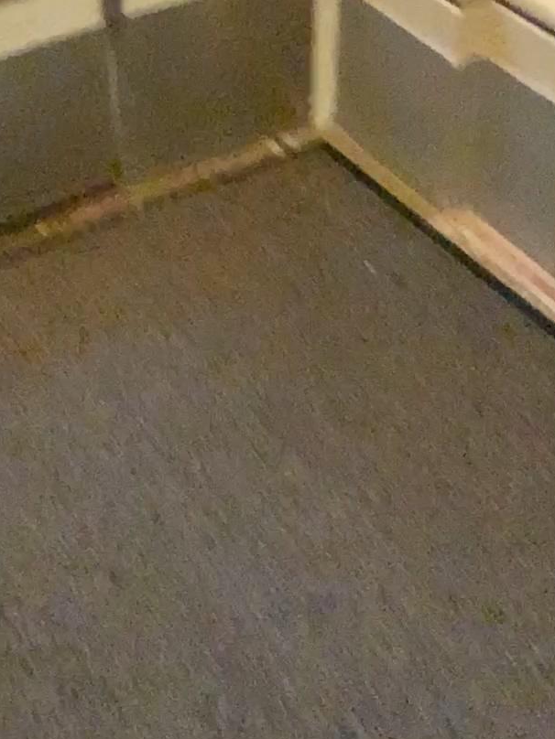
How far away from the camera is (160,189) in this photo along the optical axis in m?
2.33

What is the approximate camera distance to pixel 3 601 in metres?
1.76

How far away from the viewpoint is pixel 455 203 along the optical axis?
232 centimetres

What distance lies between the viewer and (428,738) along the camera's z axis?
163cm

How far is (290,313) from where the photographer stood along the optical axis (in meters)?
2.15

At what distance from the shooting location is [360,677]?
5.53 ft

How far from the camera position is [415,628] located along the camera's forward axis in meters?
1.74

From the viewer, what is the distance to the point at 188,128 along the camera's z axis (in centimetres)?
240

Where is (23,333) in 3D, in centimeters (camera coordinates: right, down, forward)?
(-37, -5, 211)

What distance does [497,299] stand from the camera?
2.18 m

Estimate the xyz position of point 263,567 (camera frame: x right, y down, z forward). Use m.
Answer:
(-0.02, 0.23, 1.80)
